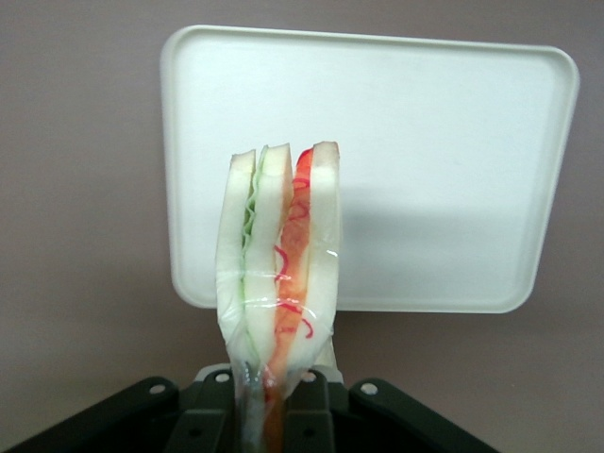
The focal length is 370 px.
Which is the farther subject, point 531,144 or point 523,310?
point 523,310

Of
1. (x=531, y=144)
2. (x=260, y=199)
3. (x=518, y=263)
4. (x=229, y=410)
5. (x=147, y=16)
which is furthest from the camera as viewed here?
(x=518, y=263)

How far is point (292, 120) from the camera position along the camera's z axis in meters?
0.344

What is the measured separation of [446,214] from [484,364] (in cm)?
19.0

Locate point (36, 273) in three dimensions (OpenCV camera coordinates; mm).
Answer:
(-277, 43, 376)

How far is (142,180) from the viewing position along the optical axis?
356mm

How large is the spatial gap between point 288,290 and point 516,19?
35.7 centimetres

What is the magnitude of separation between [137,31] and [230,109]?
0.103 metres

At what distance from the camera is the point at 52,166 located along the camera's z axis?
0.349m

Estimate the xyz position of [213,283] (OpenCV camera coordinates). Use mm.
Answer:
(-95, 54, 382)

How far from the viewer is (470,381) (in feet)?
1.406

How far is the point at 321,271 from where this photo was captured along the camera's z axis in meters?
0.127

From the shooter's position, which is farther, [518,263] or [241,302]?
[518,263]

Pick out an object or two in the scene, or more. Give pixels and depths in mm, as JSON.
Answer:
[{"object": "tray", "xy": [444, 170], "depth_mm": 362}, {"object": "wrapped sandwich", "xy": [278, 273], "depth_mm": 125}]

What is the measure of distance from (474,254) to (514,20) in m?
0.224

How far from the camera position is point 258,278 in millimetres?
123

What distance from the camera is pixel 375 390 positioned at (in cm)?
10.8

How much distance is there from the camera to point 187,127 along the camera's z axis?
13.45 inches
